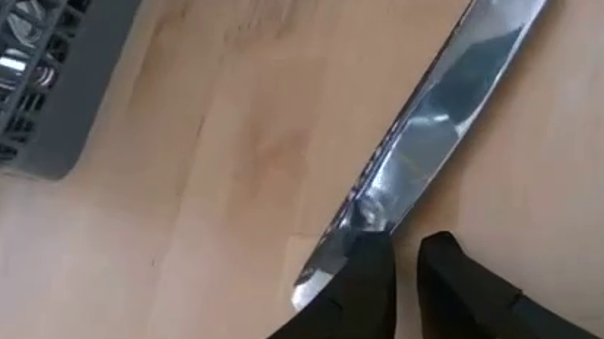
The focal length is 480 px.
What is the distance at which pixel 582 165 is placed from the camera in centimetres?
8.4

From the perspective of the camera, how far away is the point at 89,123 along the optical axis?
18.6cm

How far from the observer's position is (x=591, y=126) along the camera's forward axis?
0.08 m

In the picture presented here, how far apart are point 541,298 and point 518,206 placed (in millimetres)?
18

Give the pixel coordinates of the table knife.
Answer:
[448, 123]

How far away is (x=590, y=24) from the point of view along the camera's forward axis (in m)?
0.09

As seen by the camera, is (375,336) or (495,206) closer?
(375,336)

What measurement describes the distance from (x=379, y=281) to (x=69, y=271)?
0.411 ft

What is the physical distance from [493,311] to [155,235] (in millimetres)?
108

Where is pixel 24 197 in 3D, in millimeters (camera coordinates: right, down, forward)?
(-104, 11, 196)

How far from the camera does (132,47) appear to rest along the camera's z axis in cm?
18.5

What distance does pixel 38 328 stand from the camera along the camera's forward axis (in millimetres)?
166

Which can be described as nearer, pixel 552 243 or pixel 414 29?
pixel 552 243

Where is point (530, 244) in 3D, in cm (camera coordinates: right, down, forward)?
(4.4, 1.4, 8.5)

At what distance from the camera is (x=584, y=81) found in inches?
3.45

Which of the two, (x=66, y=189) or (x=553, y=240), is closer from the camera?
(x=553, y=240)

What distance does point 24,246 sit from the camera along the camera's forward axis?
7.31 inches
